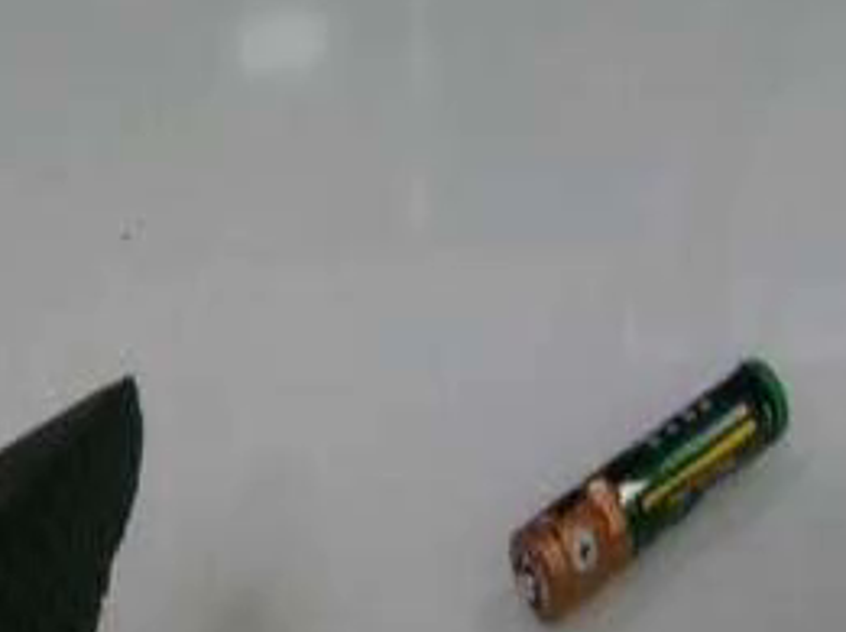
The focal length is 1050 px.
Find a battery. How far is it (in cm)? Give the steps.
Position in the image: (649, 491)
Edge pixels: (522, 589), (780, 383)
Size in the image = sqrt((780 - 522)^2 + (589 - 383)^2) = 330 px
Real size: about 4.2 cm
Distance from the camera = focal length * real size / size in the image = 1050 * 4.2 / 330 = 13.4 cm
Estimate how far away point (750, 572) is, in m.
0.14
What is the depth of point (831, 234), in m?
0.18
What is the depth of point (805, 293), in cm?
17.0
